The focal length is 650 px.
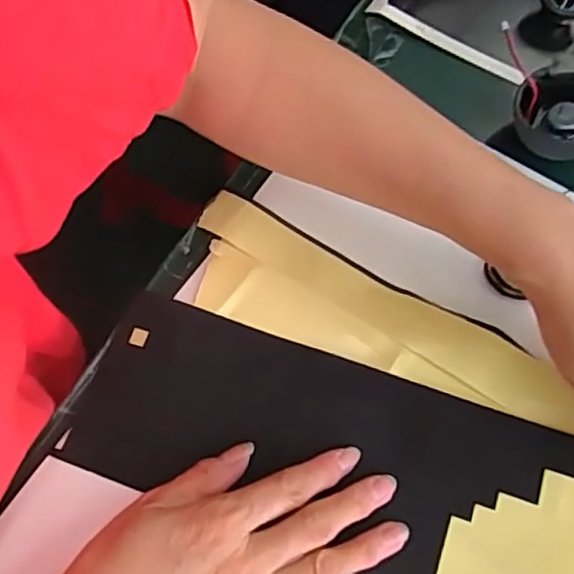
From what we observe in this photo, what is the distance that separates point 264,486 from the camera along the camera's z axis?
1.049 feet

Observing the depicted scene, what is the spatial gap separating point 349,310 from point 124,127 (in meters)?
0.162

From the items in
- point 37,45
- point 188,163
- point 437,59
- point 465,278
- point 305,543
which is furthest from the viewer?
point 188,163

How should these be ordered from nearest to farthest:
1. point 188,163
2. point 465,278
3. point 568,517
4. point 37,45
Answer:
point 37,45, point 568,517, point 465,278, point 188,163

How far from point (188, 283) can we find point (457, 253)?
6.38 inches

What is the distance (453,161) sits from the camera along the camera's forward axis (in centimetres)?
32.3

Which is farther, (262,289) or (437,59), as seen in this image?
(437,59)

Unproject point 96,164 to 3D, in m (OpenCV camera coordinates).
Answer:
(-0.101, -0.064, 0.337)

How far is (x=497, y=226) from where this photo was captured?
319 millimetres

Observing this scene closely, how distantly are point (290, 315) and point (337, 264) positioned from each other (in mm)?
46

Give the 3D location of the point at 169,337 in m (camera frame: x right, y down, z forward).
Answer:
(-0.070, 0.030, 0.376)

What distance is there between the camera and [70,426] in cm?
35.2

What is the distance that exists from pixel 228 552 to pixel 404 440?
0.118 m

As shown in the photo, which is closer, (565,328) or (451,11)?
(565,328)

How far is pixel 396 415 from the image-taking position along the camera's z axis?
0.366 metres

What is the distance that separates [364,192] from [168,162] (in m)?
0.534

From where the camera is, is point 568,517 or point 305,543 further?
point 568,517

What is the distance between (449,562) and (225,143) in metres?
0.254

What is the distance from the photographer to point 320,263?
40.1 cm

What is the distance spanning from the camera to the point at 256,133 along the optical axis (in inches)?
13.63

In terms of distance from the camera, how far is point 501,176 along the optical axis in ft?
1.060

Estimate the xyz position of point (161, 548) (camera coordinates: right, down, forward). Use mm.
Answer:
(-59, 122, 291)

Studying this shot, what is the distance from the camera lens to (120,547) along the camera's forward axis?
0.955 ft
